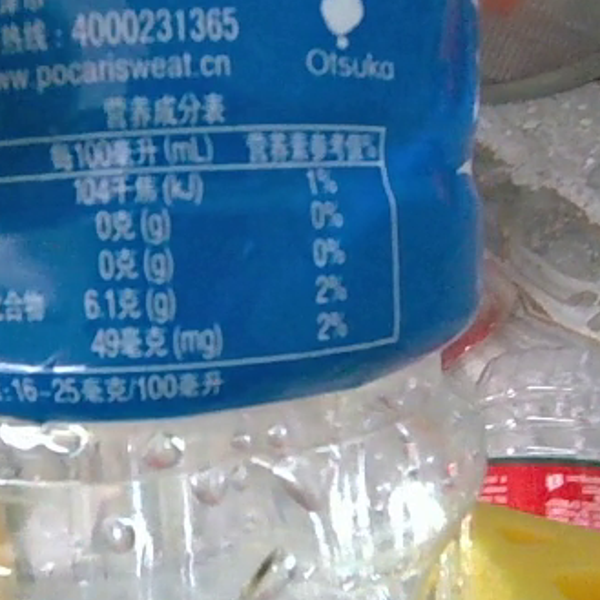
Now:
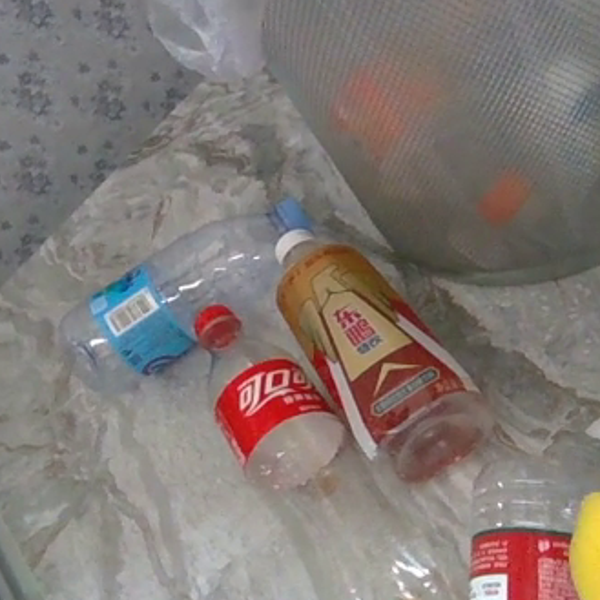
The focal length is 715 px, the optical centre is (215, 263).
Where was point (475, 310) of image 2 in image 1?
[488, 139]
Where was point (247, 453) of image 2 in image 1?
hidden
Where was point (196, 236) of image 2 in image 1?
hidden
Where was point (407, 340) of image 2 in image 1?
hidden
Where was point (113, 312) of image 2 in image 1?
hidden
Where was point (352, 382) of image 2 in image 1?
hidden
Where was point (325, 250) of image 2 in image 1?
hidden
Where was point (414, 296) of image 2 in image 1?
hidden
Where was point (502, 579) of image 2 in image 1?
hidden
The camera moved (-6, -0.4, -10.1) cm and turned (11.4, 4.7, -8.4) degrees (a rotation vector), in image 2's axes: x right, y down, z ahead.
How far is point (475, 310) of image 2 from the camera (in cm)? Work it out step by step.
In image 1: (488, 139)
Lens distortion: small
Without the rotation = (488, 139) rotated by (-11.4, -4.7, 8.4) degrees = (425, 319)
Shift in x = 425 − 475 = -50 px
Pixels from centre = 425 − 215 = 210 px
Depth = (focal length × move right − pixels from centre × move ahead) / shift = (715 × (-6) − 210 × (-10.1)) / (-50) = (-4290 − (-2121)) / (-50) = -2169 / (-50) = 43.4 cm
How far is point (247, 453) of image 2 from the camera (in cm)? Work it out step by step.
In image 1: hidden, so can't triangulate
Depth ≈ 39.1 cm
